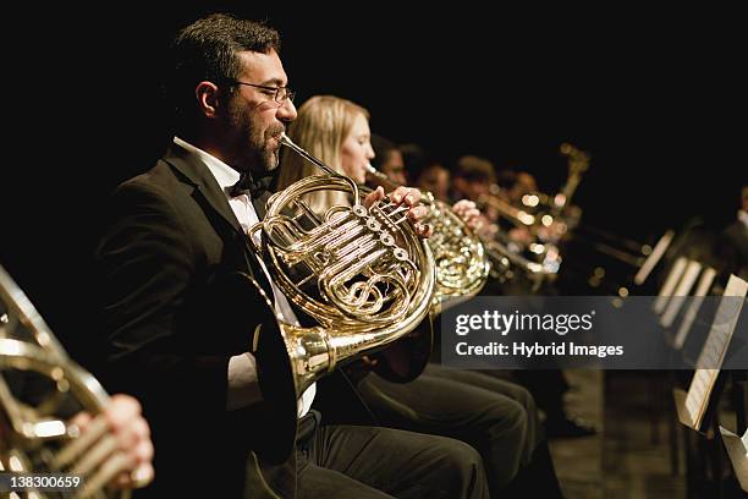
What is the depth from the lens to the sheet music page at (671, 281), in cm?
362.1
